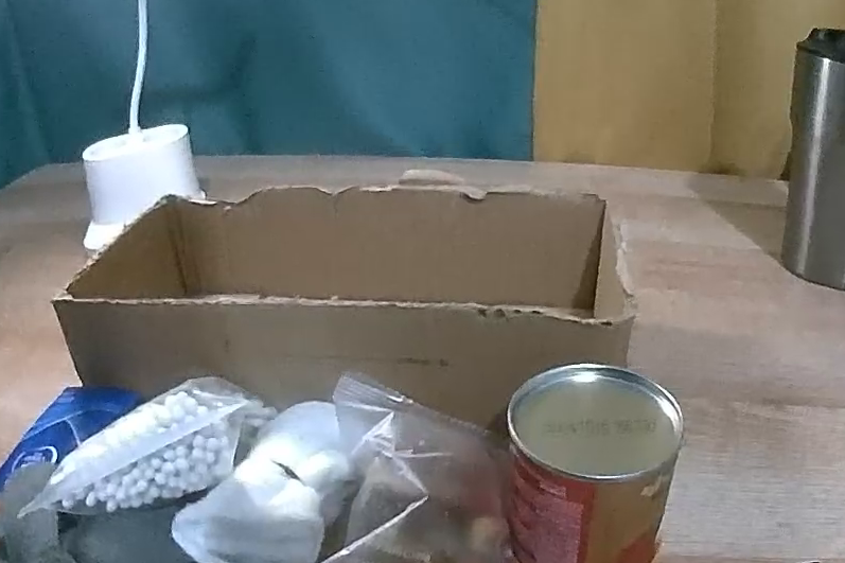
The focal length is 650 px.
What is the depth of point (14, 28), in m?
0.50
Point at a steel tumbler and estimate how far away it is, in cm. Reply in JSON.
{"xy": [842, 161], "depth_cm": 34.8}
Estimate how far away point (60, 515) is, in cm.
18.8
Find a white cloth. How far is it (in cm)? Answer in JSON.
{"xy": [280, 500], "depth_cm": 20.9}
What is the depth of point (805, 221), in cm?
39.0
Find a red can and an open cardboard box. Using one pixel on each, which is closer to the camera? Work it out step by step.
Red can: pixel (595, 495), depth ≈ 18.6 cm
Open cardboard box: pixel (344, 320), depth ≈ 23.9 cm
Comparison: 18.6 < 23.9
Answer: red can
